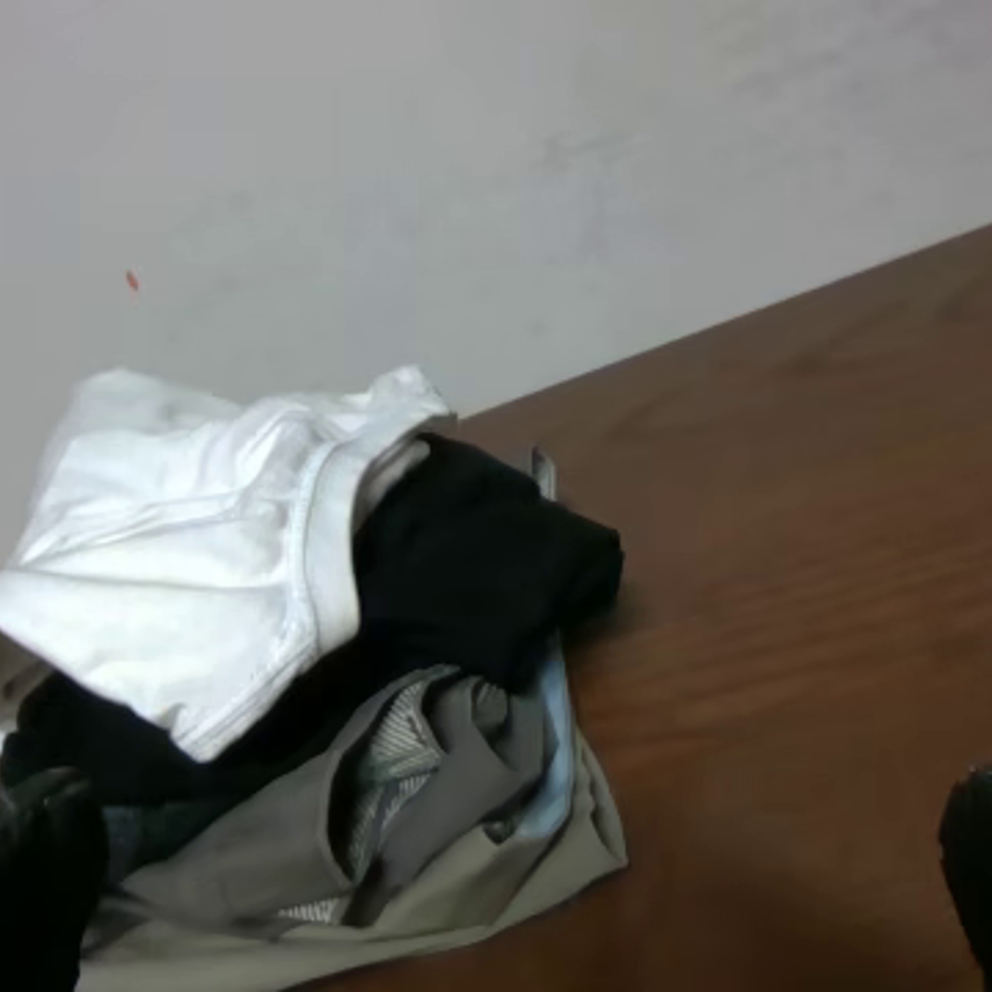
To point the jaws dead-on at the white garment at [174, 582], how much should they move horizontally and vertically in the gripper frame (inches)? It's 4.4 inches to the left and 3.0 inches down in the gripper's frame.
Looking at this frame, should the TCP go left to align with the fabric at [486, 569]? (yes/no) Yes
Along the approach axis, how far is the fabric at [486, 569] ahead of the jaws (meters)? Estimated 0.197 meters.
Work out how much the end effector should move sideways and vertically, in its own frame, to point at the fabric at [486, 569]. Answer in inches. To center the fabric at [486, 569] on the tool axis, the gripper moves 0.5 inches to the left and 3.4 inches down.
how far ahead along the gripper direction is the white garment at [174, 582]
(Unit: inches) About 6.8 inches.
